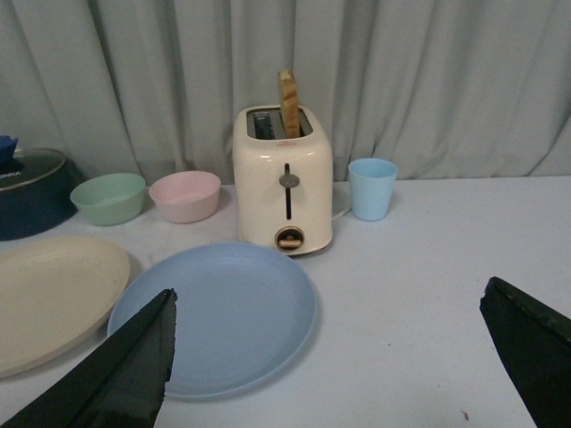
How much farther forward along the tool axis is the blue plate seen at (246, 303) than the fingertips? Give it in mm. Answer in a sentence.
To be level with the blue plate seen at (246, 303), the gripper must still advance 257 mm.

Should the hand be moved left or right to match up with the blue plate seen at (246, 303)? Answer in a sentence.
In the photo, the blue plate seen at (246, 303) is found to the left of the gripper.

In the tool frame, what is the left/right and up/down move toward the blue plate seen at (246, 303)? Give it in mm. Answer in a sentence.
Aligning the claw with the blue plate seen at (246, 303) in gripper coordinates takes 53 mm left and 257 mm down.

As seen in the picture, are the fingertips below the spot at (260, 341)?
No.

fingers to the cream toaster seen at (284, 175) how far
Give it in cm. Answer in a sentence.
The gap between the jaw tips and the cream toaster seen at (284, 175) is about 35.7 cm.

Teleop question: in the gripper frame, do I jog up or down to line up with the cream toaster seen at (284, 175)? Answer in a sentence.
In gripper coordinates, the vertical direction toward the cream toaster seen at (284, 175) is down.

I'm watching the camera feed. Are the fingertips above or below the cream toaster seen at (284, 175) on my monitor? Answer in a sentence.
In the photo, the fingertips are below the cream toaster seen at (284, 175).

